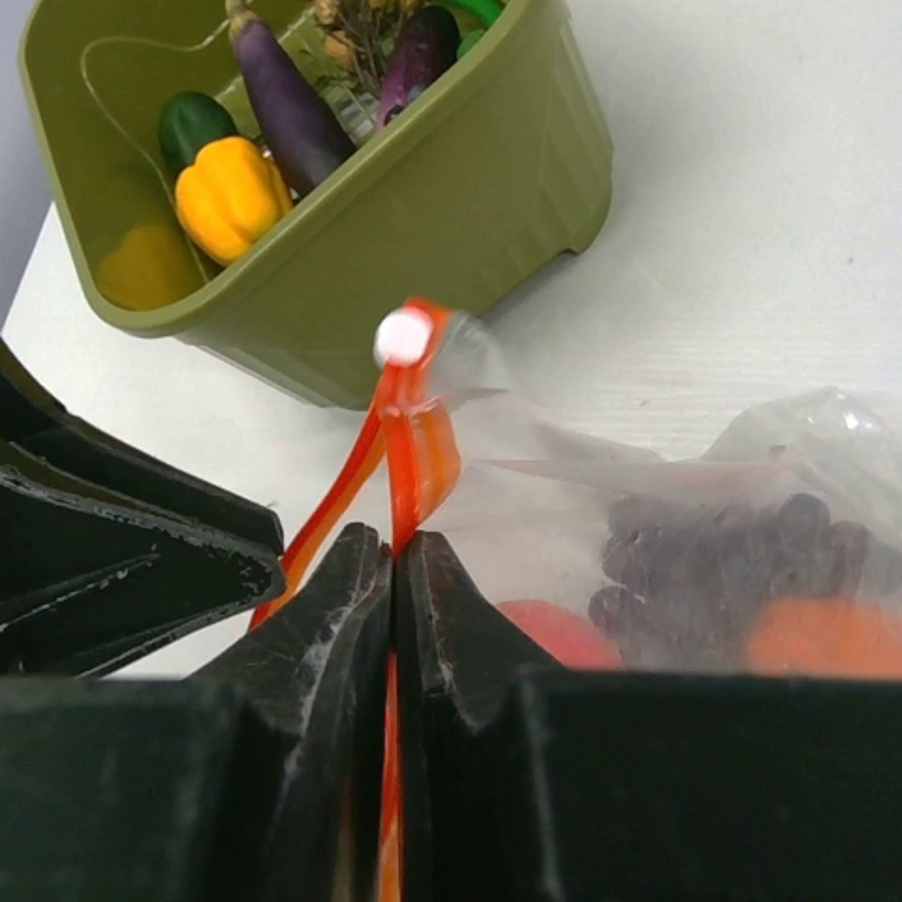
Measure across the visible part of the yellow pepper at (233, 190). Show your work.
Real span: about 6.9 cm
Edges: (188, 234), (265, 160)
Span in pixels = sqrt((265 - 188)^2 + (234 - 160)^2) = 107 px
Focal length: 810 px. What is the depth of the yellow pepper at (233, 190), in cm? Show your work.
Depth = focal length * real span / span in pixels = 810 * 6.9 / 107 = 52.2 cm
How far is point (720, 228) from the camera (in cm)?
42.5
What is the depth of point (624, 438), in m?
0.41
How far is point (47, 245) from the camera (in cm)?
77.0
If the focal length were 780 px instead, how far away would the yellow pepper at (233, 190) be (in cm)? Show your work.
Depth = focal length * real span / span in pixels = 780 * 6.9 / 107 = 50.3 cm
